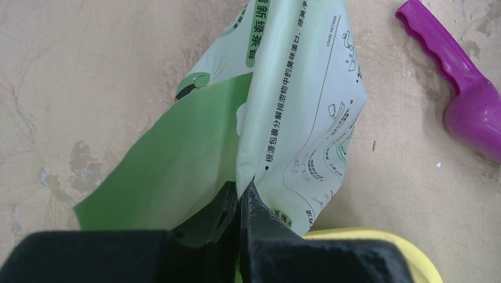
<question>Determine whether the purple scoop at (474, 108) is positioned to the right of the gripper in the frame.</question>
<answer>Yep.</answer>
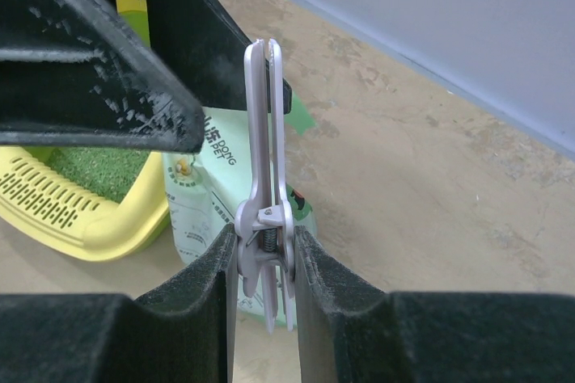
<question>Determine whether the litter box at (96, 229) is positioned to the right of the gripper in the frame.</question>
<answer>Nope.</answer>
